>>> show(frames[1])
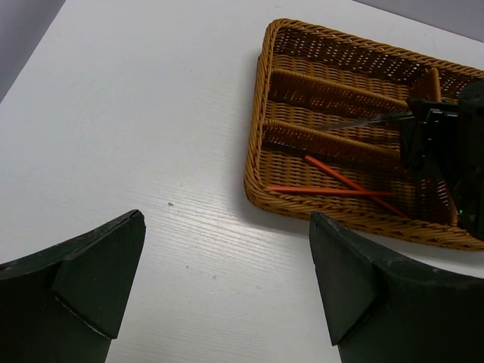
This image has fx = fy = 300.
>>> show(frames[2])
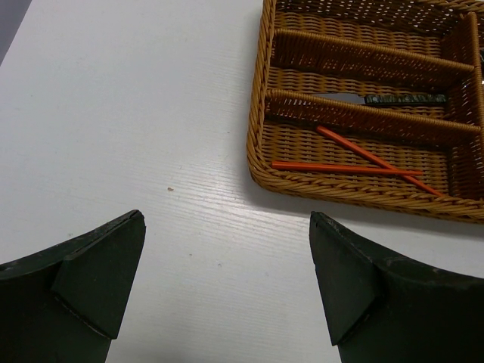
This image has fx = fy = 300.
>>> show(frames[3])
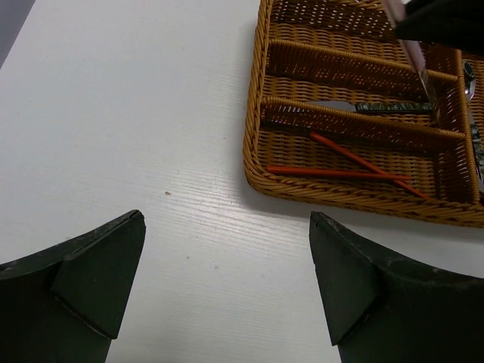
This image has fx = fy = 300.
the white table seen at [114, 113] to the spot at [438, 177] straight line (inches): 17.1
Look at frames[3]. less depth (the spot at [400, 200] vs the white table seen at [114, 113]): spot at [400, 200]
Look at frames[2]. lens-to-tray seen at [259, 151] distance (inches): 12.0
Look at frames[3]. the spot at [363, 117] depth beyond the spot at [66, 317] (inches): 10.3
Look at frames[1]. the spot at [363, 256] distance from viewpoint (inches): 3.5
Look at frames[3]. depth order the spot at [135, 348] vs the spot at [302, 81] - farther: spot at [302, 81]
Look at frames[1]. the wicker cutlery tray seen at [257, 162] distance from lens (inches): 13.6
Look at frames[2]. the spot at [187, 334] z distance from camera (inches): 12.3
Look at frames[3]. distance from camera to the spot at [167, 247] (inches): 13.4
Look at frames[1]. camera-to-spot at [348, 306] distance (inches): 3.8
